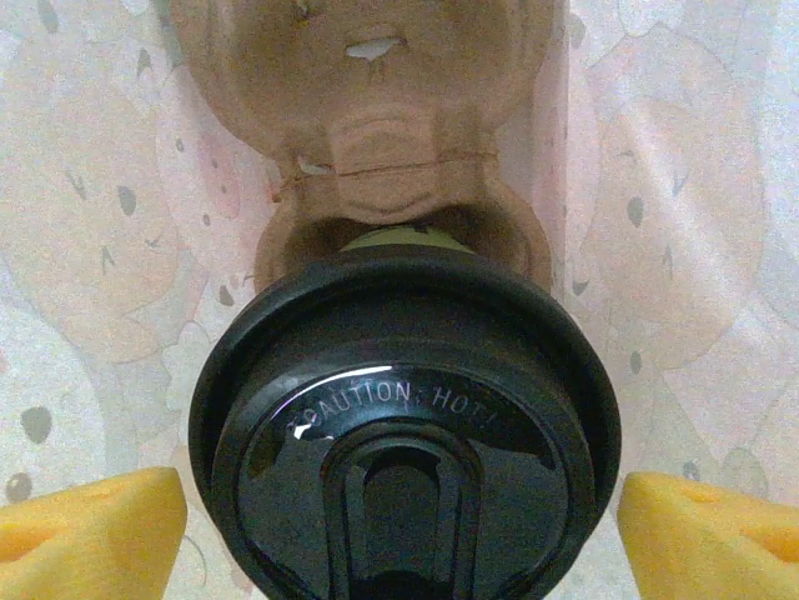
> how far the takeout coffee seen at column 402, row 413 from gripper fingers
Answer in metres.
~0.033 m
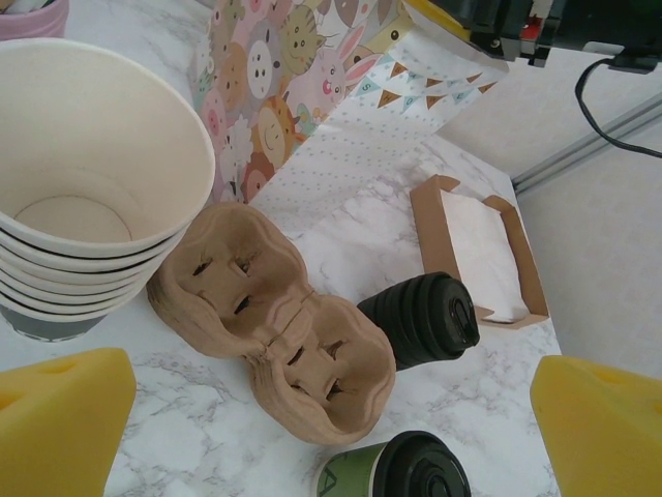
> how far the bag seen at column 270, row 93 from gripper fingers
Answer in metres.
~0.279 m
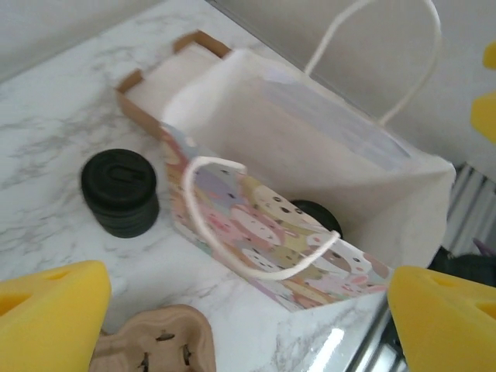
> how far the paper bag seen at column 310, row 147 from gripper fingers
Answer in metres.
~0.248 m
